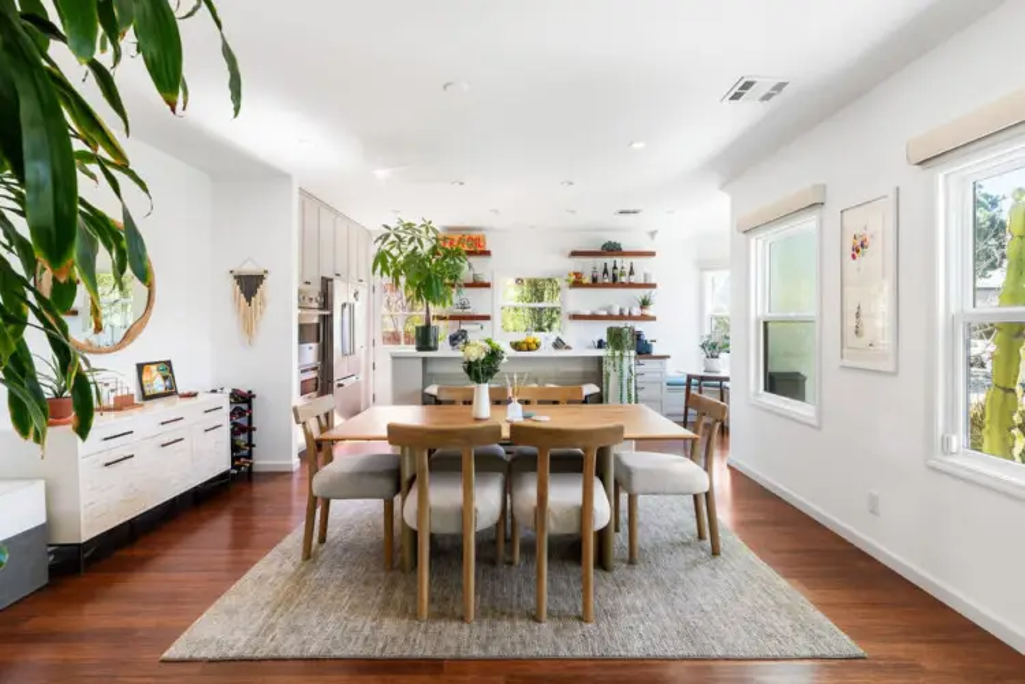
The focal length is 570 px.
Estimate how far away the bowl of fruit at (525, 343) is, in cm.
608.6
